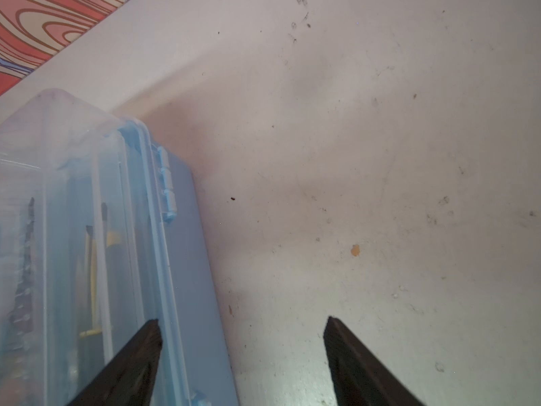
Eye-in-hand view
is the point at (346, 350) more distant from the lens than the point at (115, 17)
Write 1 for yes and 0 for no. 0
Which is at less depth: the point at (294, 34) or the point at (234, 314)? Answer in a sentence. The point at (294, 34) and the point at (234, 314) differ in depth, and the closer of them is the point at (234, 314).
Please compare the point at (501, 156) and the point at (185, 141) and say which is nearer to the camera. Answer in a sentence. Comparing how far the point at (501, 156) and the point at (185, 141) are from the camera, the nearer is the point at (501, 156).
